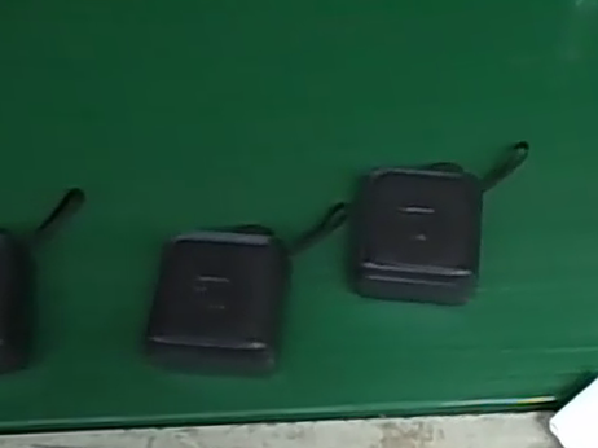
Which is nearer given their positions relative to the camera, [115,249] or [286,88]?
[115,249]

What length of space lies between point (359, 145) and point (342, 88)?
0.06 m

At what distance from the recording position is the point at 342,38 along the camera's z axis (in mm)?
835

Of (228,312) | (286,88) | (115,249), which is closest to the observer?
(228,312)

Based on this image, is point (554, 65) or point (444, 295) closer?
point (444, 295)

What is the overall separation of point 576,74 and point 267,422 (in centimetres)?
49.3

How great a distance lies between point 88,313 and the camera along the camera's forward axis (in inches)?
27.49

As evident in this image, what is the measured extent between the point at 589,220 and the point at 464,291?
32.3cm

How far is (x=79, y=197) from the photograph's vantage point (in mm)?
681

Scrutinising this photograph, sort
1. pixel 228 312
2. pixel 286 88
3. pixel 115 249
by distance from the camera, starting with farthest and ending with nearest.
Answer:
pixel 286 88, pixel 115 249, pixel 228 312

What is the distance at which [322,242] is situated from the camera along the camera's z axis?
2.189ft

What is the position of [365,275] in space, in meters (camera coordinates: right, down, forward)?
(0.048, 0.036, 0.613)

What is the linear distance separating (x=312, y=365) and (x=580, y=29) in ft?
1.49

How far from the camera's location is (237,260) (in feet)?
2.02

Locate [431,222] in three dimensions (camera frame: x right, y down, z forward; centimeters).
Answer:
(9.5, -0.1, 60.4)

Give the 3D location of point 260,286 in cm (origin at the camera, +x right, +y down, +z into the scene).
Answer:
(-2.6, 4.4, 62.1)

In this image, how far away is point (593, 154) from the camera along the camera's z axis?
87.2 cm

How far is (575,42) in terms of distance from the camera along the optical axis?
851mm

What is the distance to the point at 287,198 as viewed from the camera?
0.83 meters

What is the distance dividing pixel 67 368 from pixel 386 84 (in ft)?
1.32

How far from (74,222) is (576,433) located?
0.41 metres

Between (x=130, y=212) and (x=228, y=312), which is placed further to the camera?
(x=130, y=212)

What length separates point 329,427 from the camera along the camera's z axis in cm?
61.3
